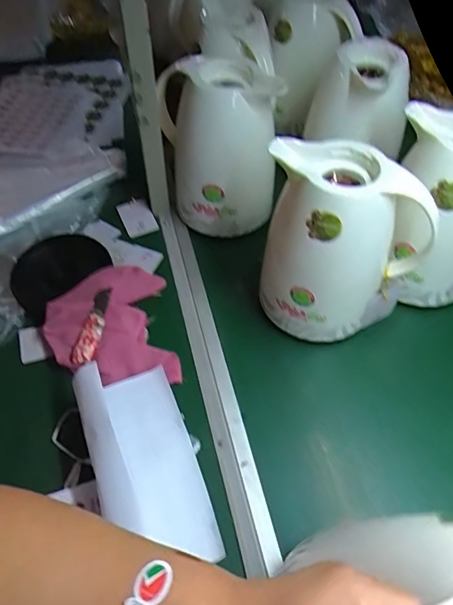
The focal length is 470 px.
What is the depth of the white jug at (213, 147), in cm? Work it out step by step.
Edge pixels: (221, 58), (221, 238)
Real size ≈ 27.1 cm
Size in pixels = 238 - 58 = 180 px
Depth = focal length · real size / size in pixels = 470 · 27.1 / 180 = 70.8 cm
